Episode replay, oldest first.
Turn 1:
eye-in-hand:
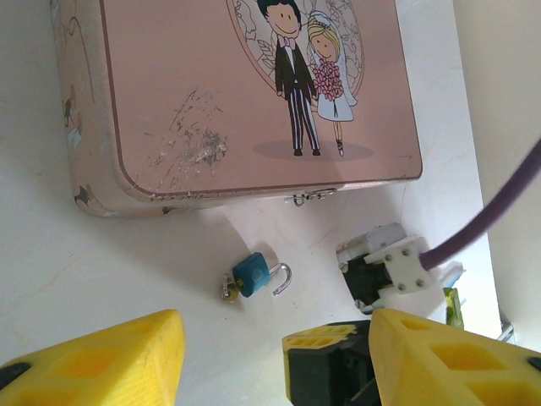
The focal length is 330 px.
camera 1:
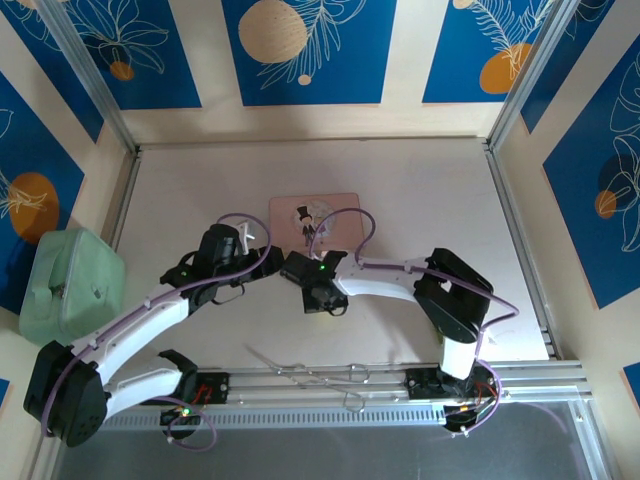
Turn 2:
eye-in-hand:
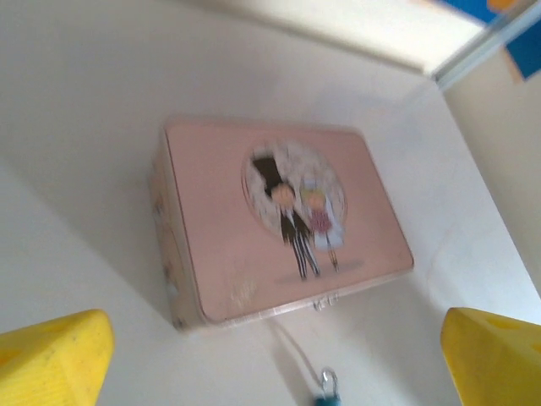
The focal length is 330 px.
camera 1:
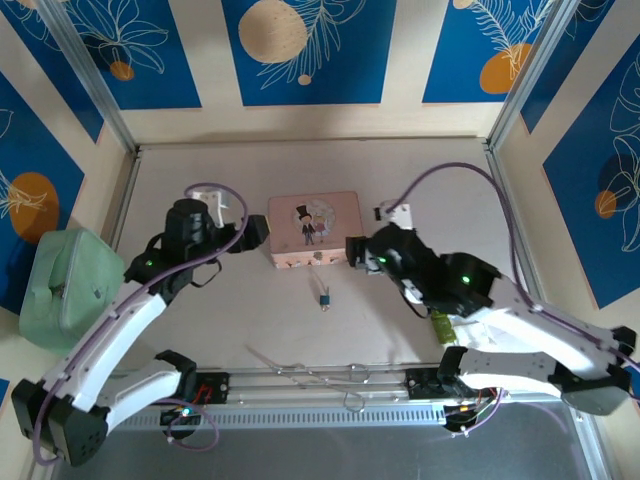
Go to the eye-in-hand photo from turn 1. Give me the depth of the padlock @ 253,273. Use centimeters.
24.2 cm.

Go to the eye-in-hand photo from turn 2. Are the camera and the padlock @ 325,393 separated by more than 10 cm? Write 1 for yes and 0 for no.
1

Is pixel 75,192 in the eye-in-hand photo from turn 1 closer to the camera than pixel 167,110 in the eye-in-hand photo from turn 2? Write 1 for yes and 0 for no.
1

